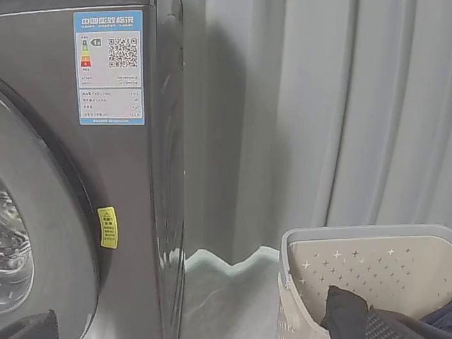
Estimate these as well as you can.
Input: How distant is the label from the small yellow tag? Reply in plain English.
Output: Straight-line distance, the small yellow tag to the label: 17.6 centimetres.
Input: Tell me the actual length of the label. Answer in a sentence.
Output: From one end to the other, the label is roughly 10.9 centimetres.
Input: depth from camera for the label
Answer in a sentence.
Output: The camera sees the label at a depth of 30.5 centimetres.
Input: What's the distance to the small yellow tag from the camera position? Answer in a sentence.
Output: Measured from the camera, the small yellow tag is 36.3 centimetres away.
